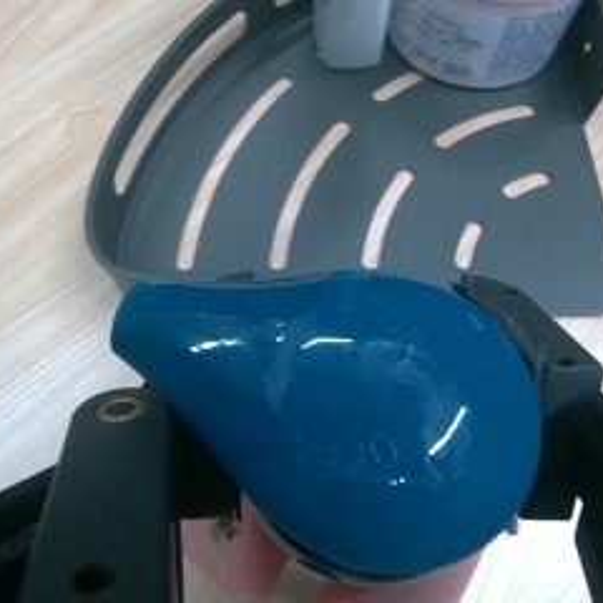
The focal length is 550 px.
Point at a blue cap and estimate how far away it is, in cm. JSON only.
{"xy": [358, 415], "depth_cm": 7.1}
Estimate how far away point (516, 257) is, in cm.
24.2
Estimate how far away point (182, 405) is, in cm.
7.8
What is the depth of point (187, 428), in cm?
8.1
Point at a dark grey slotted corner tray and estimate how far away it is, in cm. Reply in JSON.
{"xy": [551, 252], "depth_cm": 24.3}
